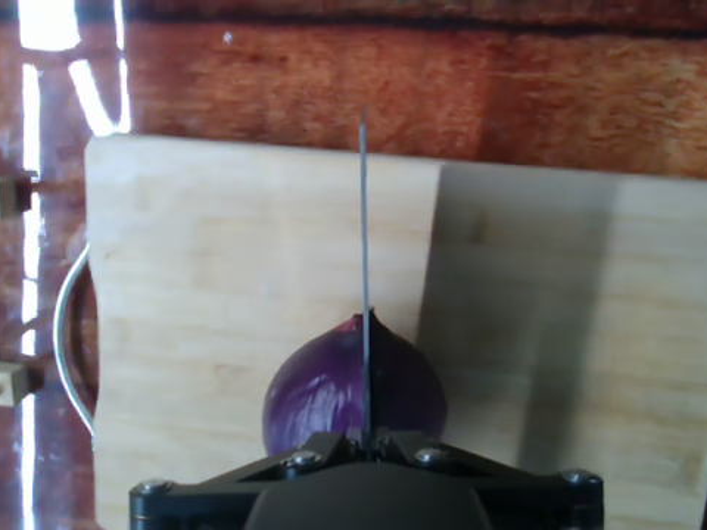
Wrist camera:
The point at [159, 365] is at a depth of 37 centimetres.
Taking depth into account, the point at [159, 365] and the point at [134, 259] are 6 centimetres apart.
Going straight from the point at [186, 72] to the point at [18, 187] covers 12 centimetres.
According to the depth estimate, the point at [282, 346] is 36 centimetres from the camera.
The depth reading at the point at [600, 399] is 33 centimetres.
